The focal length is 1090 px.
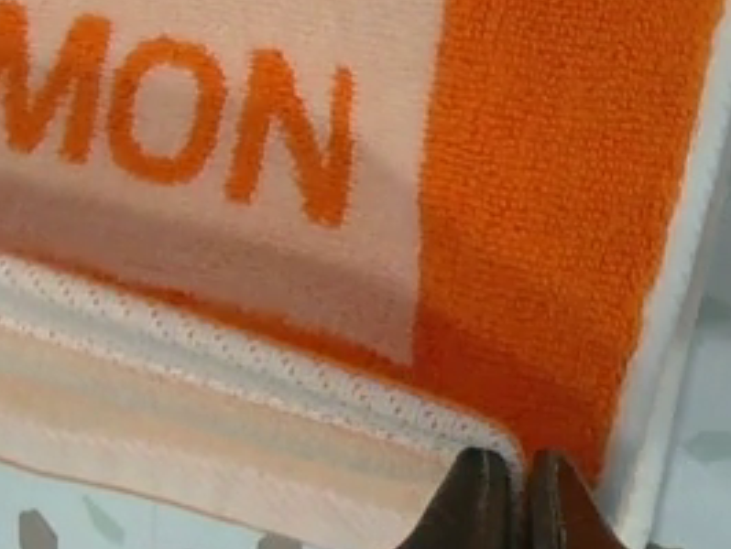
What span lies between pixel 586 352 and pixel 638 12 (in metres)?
0.05

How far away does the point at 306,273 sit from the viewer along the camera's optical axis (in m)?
0.16

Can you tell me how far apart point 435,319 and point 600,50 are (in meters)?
0.04

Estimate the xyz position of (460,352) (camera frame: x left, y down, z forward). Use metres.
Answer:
(-0.014, 0.011, 0.154)

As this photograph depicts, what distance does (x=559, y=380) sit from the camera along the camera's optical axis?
0.496 ft

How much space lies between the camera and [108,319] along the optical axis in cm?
14.7

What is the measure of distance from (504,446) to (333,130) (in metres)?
0.05

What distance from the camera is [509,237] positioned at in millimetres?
148

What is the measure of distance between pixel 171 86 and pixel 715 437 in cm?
12.1

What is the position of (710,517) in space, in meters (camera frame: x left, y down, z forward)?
(-0.071, 0.050, 0.213)

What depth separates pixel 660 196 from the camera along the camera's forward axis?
145mm

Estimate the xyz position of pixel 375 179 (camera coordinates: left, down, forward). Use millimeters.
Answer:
(-2, -13, 156)

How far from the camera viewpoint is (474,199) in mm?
150

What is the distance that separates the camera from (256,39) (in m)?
0.16

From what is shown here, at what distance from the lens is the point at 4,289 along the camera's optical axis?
15.1 cm

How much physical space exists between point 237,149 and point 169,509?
0.436 feet

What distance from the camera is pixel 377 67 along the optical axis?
155 mm
